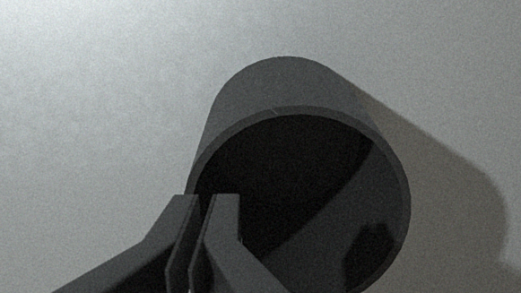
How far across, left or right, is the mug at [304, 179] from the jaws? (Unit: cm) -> 2.7 centimetres to the right.
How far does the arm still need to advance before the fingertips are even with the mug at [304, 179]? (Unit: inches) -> 4.9 inches.
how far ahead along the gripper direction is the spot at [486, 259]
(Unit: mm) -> 134 millimetres.
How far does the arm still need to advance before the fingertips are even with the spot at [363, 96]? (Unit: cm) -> 13.0 centimetres.
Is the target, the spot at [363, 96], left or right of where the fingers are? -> Right.
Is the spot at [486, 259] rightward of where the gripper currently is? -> Yes.
